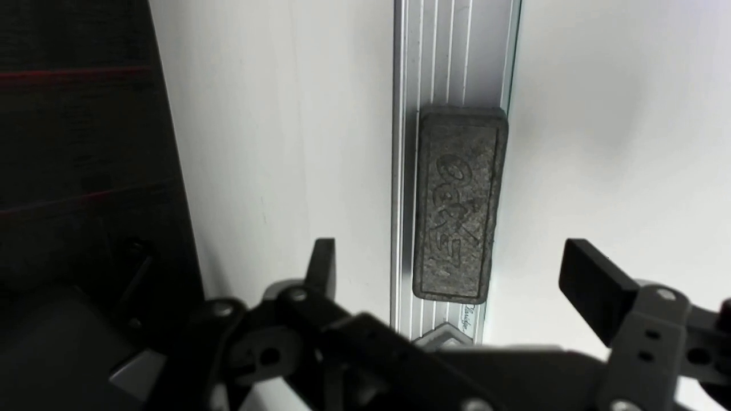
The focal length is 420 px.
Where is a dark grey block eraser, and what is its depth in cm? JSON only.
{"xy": [463, 136], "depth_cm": 23.5}
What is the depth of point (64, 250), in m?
1.06
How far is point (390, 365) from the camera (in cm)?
8.2
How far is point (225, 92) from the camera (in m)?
0.70
